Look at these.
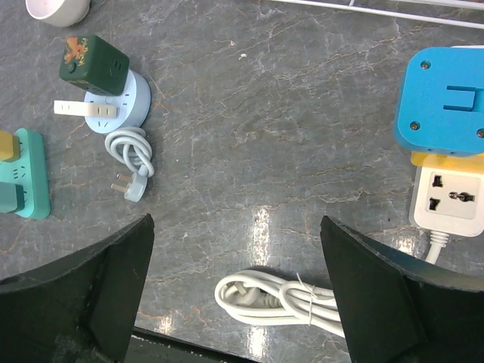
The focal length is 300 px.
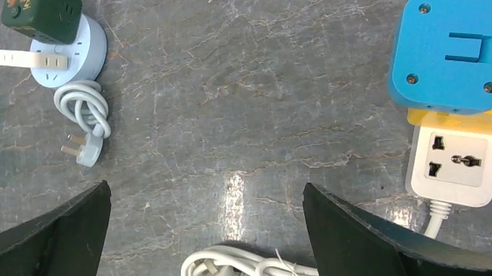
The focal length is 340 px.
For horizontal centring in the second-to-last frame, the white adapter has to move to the left.
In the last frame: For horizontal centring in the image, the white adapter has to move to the left.
